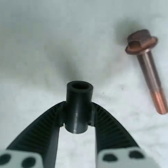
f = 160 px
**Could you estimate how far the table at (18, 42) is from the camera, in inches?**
4.5

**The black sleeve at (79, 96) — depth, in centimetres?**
10.9

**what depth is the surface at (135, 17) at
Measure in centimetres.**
10.6

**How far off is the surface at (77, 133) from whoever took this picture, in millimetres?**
120

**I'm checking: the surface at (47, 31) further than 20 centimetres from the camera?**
No.

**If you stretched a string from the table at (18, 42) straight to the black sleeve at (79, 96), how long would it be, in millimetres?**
60

